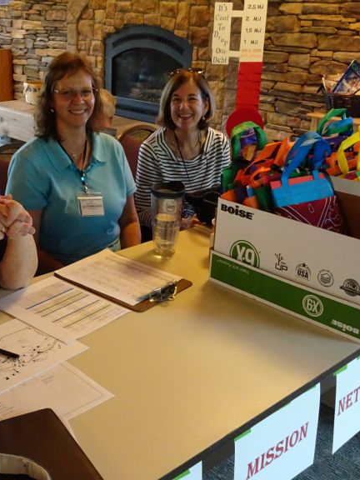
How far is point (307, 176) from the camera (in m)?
1.34
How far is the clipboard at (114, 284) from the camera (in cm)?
132.8
